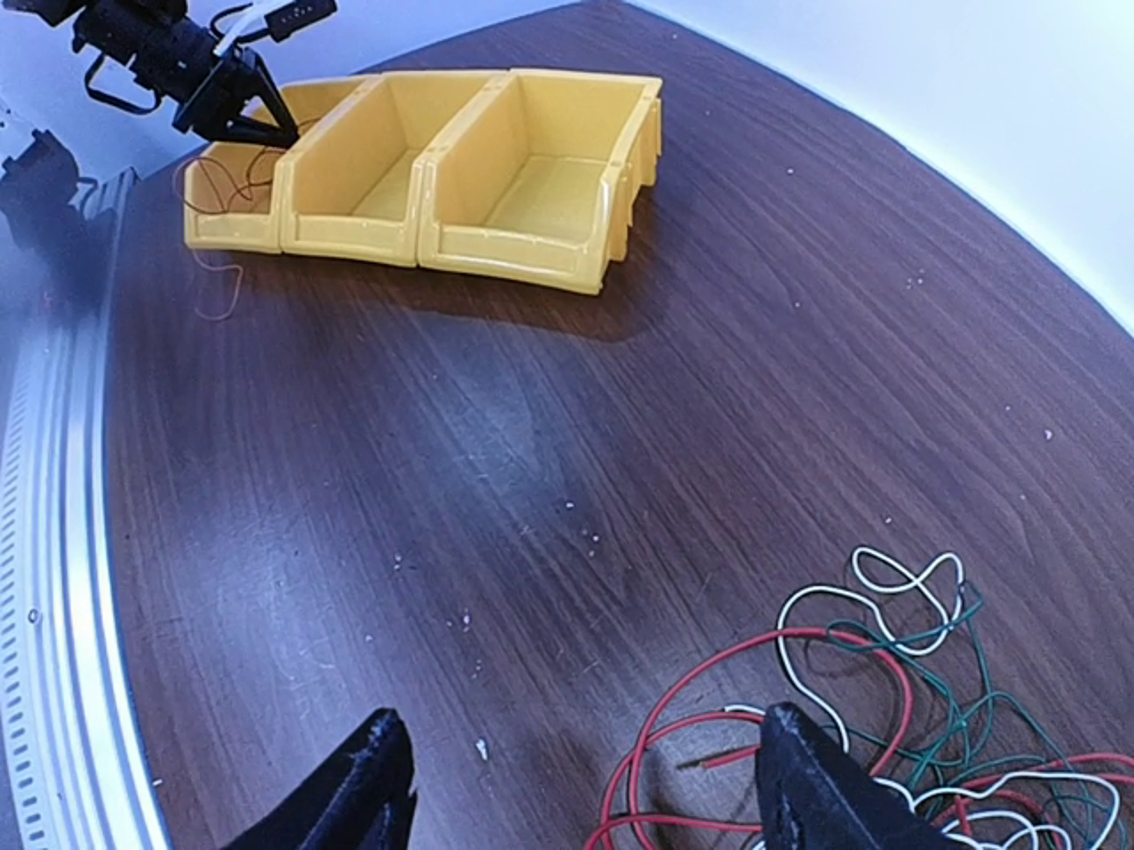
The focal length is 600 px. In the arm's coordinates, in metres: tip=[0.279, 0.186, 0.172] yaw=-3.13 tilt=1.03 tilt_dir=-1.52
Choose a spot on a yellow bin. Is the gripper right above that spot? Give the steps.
Yellow bin: at (537, 172)
Where the gripper would land: (610, 771)
Gap right in the image ~ -0.040 m
Gap up in the image ~ 0.412 m
Image right, in the arm's axes = (cos(yaw), sin(yaw)) = (cos(-3.13), sin(-3.13)) = (-1.000, -0.012)
Image up, in the arm's axes = (-sin(yaw), cos(yaw)) = (0.012, -1.000)
Move = gap right * image right + gap up * image up = -0.040 * (-1.000, -0.012) + 0.412 * (0.012, -1.000) = (0.045, -0.412) m
New position = tip + move = (0.279, 0.186) + (0.045, -0.412) = (0.324, -0.226) m
Length of the move = sqrt(0.045**2 + (-0.412)**2) = 0.414 m
Lined up (within 0.02 m)? 0.414 >= 0.02, so no
